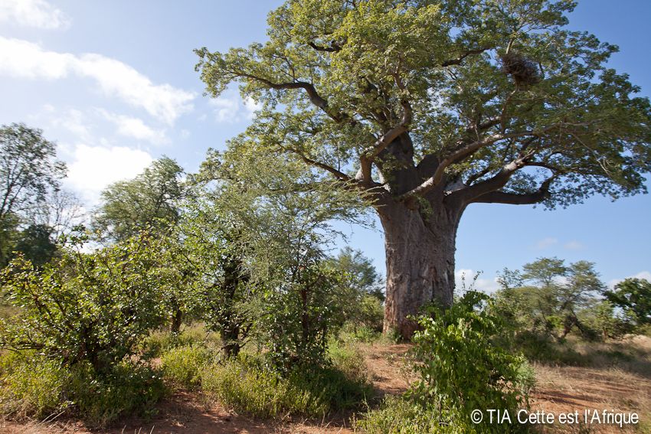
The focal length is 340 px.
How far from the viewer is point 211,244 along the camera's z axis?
572cm

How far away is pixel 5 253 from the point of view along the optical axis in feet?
55.2

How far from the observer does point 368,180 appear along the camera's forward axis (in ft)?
29.9

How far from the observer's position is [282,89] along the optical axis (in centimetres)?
1034

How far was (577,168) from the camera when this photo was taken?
9.13 metres

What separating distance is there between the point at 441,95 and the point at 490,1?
3.00 meters

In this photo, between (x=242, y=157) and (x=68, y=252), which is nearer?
(x=68, y=252)

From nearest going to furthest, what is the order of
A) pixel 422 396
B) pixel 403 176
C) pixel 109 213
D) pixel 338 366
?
pixel 422 396 < pixel 338 366 < pixel 403 176 < pixel 109 213

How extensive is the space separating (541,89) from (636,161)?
8.67 ft

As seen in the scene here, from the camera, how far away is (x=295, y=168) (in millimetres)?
6094

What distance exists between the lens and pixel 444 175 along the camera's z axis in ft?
33.6

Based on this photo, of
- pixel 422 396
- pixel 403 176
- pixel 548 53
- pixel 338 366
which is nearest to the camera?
pixel 422 396

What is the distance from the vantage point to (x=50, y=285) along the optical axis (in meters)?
4.31

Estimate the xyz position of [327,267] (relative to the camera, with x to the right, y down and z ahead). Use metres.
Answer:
(0.03, 0.79, 5.29)

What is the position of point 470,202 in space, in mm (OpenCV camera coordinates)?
(4581, -459, 10648)

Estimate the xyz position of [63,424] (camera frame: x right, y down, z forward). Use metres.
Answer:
(-2.85, 2.25, 3.66)

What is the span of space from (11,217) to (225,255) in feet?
67.0

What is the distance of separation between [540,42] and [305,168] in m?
6.36

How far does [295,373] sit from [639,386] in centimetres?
645

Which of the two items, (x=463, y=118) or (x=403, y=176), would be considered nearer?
(x=463, y=118)

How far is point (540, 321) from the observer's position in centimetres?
1280

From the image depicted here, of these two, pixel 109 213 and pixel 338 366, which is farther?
pixel 109 213

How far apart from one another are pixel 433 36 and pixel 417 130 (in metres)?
2.66
